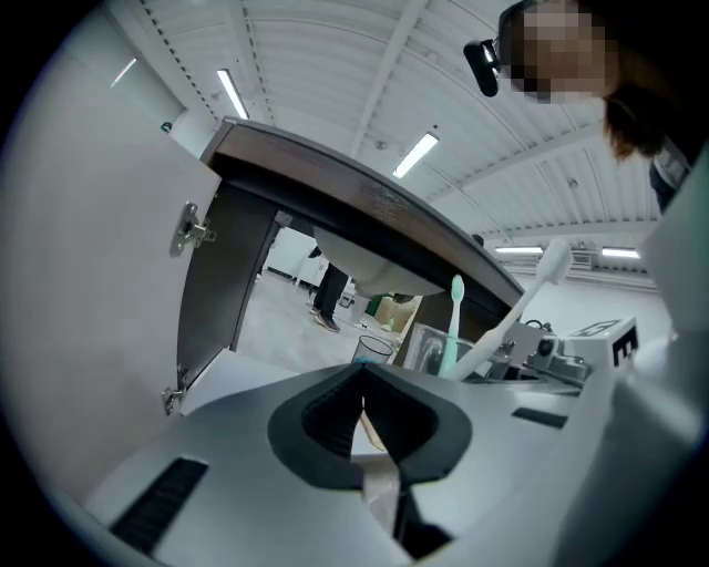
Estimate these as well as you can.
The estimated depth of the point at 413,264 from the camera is 0.26m.
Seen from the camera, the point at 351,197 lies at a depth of 0.21m.
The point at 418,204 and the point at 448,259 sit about 0.10m from each other.
